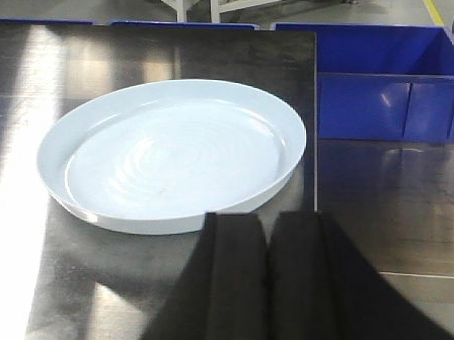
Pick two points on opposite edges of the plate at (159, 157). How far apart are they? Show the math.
True size ≈ 17.5 cm
Edge pixels: (38, 157), (300, 157)
Size in pixels = 300 - 38 = 262 px
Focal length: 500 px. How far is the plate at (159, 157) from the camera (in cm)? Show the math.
Depth = focal length × true size / size in pixels = 500 × 17.5 / 262 = 33.4 cm
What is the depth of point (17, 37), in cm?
58.5
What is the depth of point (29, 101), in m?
0.45
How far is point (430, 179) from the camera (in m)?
1.04
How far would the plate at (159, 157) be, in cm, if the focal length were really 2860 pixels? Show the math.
Depth = focal length × true size / size in pixels = 2860 × 17.5 / 262 = 191.0 cm
